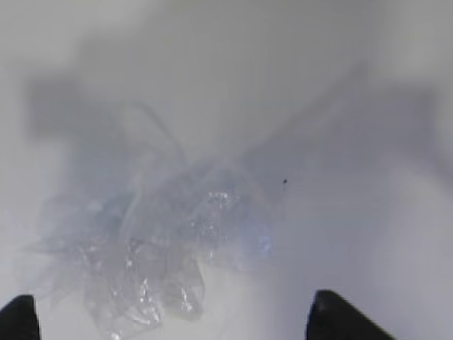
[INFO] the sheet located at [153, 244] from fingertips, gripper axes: Left by 5 mm / down by 31 mm / forward by 85 mm
